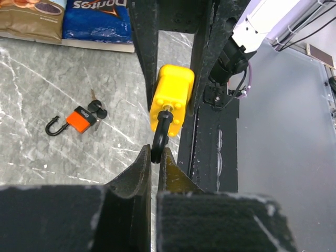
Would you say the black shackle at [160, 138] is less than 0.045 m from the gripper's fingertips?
yes
